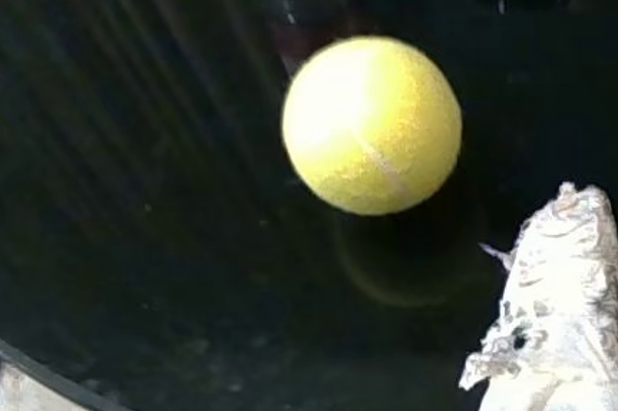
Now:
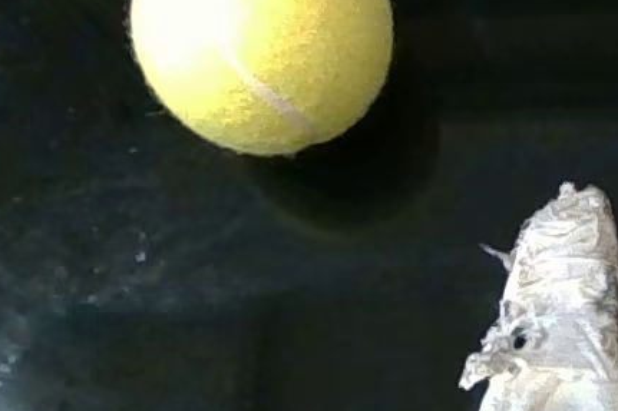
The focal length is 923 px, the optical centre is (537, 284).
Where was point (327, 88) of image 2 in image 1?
[416, 157]
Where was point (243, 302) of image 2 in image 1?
[339, 322]
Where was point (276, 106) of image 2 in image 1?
[381, 166]
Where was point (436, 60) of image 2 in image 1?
[490, 164]
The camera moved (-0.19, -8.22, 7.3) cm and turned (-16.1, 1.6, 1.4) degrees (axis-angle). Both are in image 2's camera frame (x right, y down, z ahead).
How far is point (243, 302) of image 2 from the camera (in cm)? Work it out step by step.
Same point in image 1: (339, 322)
Lens distortion: small
Without the rotation = (339, 322) rotated by (16.1, -1.6, -1.4) degrees = (304, 63)
Disparity in y = 63 - 302 = -239 px
Pixels from centre = 63 - 284 = -221 px
Depth = (focal length · move down - pixels from centre · move ahead) / disparity = (923 · (-8.22) - (-221) · 7.3) / (-239) = (-7587.06 - (-1613.3)) / (-239) = -5973.76 / (-239) = 25.0 cm
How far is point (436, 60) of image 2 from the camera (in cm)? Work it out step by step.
Same point in image 1: (490, 164)
Lens distortion: small
Without the rotation = (490, 164) rotated by (16.1, -1.6, -1.4) degrees = (453, -116)
Disparity in y = -116 - 60 = -176 px
Pixels from centre = -116 - 284 = -400 px
Depth = (focal length · move down - pixels from centre · move ahead) / disparity = (923 · (-8.22) - (-400) · 7.3) / (-176) = (-7587.06 - (-2920)) / (-176) = -4667.06 / (-176) = 26.5 cm
